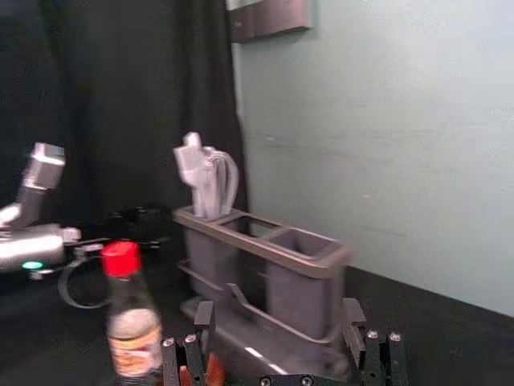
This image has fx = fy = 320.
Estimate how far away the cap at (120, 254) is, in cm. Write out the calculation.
True span ≈ 3.2 cm
Endpoints: (118, 241), (123, 275)
Span in pixels = √((123 − 118)² + (275 − 241)²) = 34 px
Distance = focal length × true span / span in pixels = 320 × 3.2 / 34 = 30.1 cm
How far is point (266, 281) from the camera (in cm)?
54.9
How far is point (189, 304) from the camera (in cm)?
46.1
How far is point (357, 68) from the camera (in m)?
0.777
